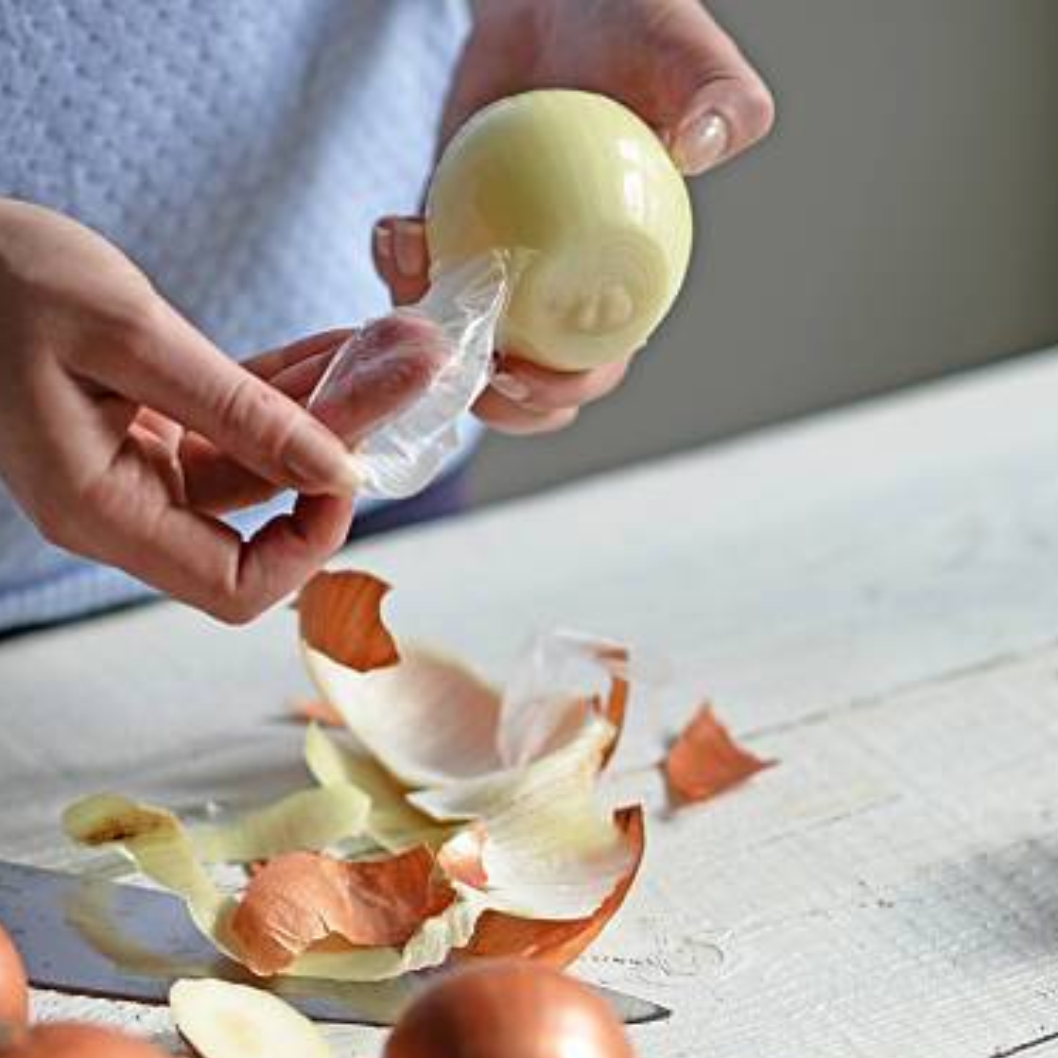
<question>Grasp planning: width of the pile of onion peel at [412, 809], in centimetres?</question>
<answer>15 cm</answer>
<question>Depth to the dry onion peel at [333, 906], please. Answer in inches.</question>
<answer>41 in</answer>
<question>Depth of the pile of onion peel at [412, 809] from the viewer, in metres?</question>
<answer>1.10 m</answer>
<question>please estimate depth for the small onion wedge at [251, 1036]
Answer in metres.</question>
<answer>0.98 m</answer>
